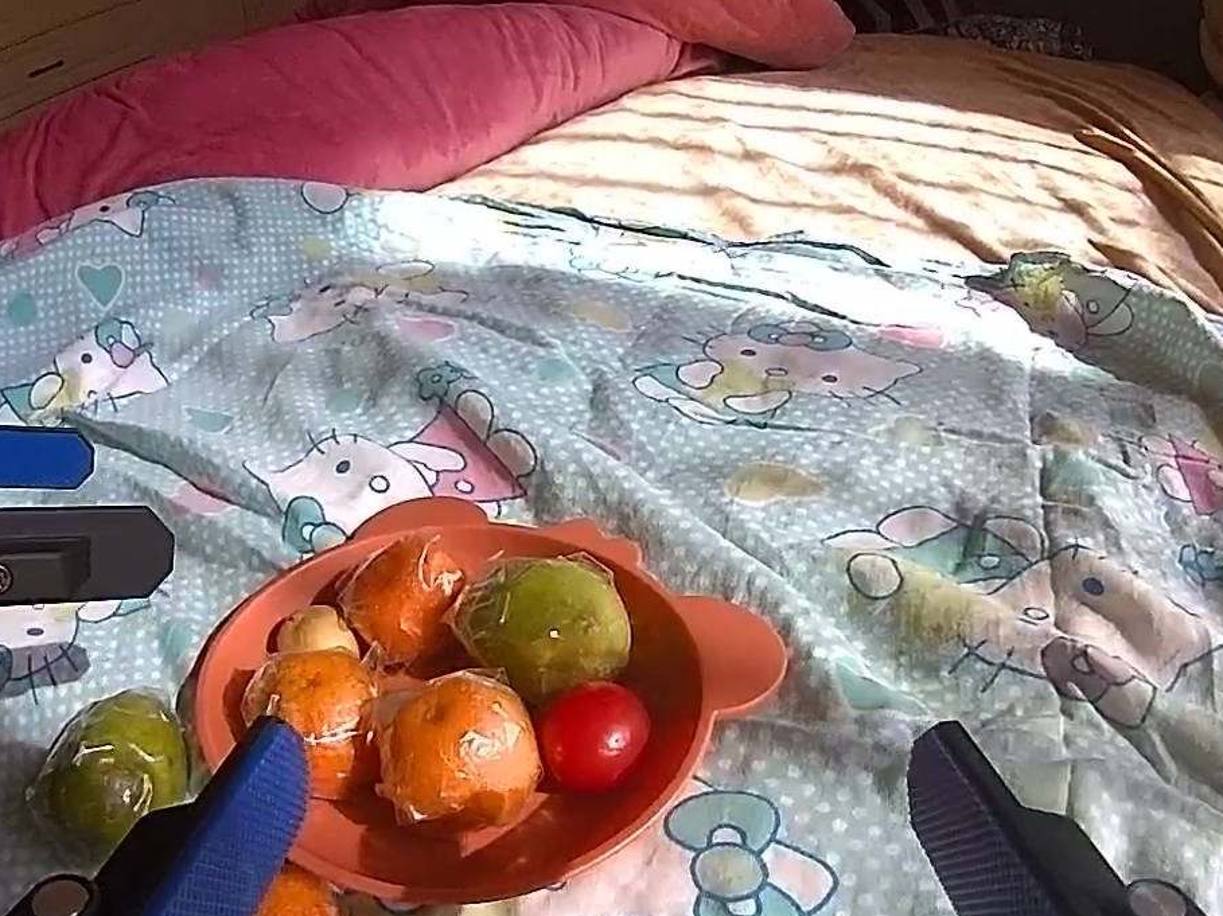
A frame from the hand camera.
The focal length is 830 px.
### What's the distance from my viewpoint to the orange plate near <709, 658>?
21.5cm

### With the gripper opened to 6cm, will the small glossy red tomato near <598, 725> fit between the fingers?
yep

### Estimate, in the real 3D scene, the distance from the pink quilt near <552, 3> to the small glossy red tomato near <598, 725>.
86.3cm

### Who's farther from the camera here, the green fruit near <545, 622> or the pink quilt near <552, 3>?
the pink quilt

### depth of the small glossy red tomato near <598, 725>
20.3cm

